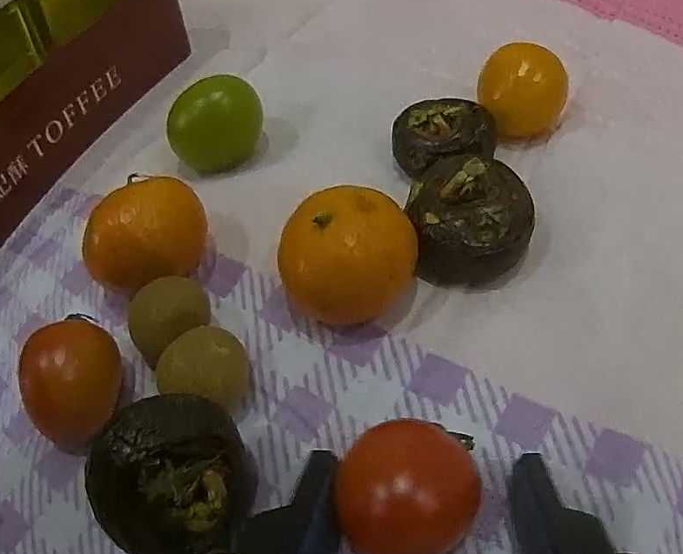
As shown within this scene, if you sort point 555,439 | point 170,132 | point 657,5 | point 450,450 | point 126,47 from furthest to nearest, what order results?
1. point 657,5
2. point 126,47
3. point 170,132
4. point 555,439
5. point 450,450

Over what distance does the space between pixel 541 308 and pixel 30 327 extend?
0.569ft

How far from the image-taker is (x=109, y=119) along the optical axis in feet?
0.793

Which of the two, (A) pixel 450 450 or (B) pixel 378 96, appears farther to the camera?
(B) pixel 378 96

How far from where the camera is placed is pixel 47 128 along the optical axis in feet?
0.687

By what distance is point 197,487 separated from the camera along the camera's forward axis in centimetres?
10.2

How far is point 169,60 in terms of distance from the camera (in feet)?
0.863

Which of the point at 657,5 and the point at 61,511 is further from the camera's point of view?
the point at 657,5

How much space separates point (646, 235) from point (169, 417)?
156 millimetres

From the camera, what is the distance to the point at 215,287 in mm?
170

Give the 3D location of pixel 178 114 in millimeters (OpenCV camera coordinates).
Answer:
(-62, -61, 188)

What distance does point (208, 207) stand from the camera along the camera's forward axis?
19.3 cm

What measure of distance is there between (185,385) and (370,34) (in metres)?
0.210

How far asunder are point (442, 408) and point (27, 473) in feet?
0.411

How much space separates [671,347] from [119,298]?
0.577 ft

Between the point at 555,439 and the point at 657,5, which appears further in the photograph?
the point at 657,5

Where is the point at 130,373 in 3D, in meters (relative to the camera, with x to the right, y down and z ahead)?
(-0.065, 0.028, 0.153)

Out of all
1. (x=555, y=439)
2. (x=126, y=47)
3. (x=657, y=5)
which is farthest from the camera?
(x=657, y=5)

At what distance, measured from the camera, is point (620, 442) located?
0.121 meters

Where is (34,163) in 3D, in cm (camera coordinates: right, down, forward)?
(-13.9, -5.3, 20.9)

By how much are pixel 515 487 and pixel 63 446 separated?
0.126 meters

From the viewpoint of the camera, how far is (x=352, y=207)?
13.9 cm

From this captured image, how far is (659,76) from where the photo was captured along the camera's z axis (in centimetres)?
22.2
